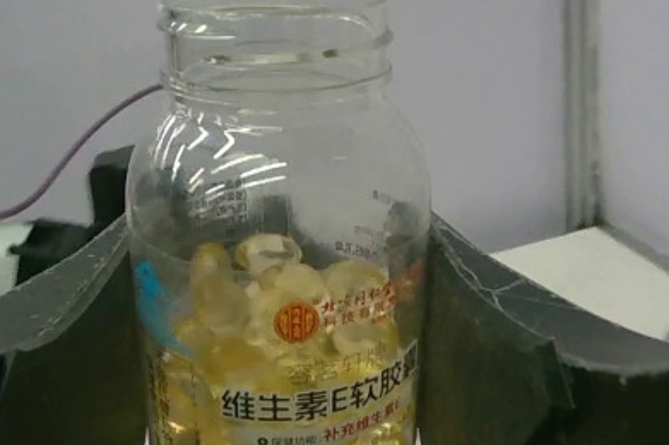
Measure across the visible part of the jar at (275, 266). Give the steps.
True size ≈ 4.6 cm
Edges: (134, 266), (423, 266)
Apparent size = 423 − 134 = 289 px
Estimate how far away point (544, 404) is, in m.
0.06
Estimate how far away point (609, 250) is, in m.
0.93
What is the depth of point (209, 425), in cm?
10.2
